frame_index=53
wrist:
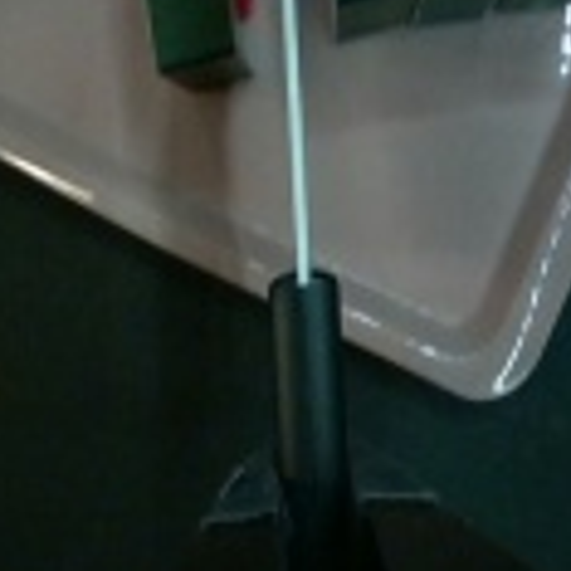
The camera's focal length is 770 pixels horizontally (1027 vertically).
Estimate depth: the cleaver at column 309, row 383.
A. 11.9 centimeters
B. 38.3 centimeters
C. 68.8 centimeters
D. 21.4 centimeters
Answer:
A
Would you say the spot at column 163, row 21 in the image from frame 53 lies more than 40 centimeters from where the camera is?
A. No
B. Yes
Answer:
A
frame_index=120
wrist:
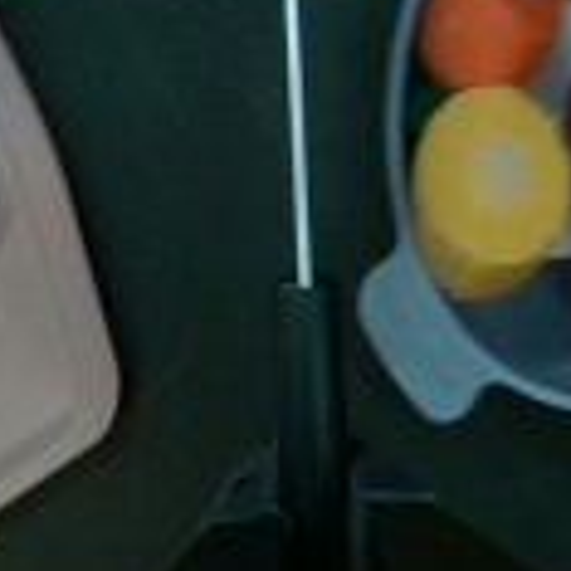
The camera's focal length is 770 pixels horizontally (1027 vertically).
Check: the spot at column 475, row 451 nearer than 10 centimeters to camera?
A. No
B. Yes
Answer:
A
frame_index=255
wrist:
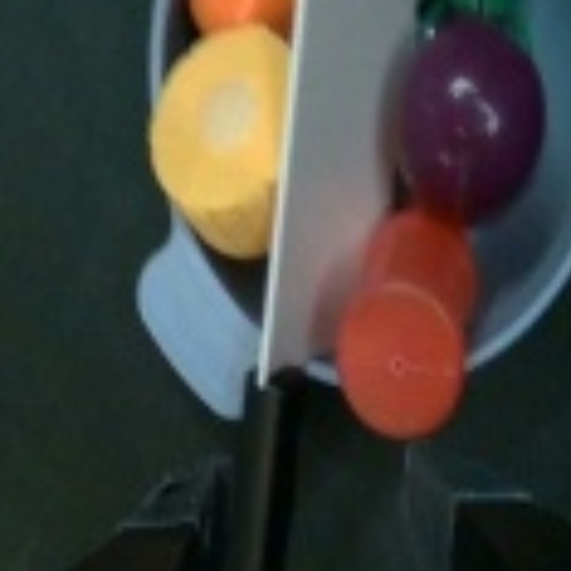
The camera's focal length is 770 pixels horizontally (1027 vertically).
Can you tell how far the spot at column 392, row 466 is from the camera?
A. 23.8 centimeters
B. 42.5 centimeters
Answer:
A
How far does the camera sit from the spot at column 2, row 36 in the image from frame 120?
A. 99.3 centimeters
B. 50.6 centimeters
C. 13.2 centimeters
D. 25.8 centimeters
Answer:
D
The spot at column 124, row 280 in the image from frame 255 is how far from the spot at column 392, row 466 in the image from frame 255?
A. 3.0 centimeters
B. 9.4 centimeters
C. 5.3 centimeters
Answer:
B
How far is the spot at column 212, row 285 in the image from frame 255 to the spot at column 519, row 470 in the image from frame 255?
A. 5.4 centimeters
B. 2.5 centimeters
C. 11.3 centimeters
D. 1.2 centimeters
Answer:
C
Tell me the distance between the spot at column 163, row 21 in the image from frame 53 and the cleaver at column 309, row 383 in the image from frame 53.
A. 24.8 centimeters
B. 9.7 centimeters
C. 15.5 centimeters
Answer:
B
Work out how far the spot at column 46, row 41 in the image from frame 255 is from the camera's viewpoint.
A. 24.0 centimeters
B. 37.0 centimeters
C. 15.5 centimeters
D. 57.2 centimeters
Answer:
A
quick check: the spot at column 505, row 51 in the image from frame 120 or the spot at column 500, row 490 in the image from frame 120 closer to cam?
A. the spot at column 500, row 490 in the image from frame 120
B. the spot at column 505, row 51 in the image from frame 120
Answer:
B
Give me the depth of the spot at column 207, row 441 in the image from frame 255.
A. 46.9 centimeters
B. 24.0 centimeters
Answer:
B
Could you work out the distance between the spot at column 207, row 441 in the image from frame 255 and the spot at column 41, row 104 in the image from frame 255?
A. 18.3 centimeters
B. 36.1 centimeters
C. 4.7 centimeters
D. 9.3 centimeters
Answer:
D
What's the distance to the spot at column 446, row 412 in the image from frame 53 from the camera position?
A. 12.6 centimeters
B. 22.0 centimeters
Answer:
B
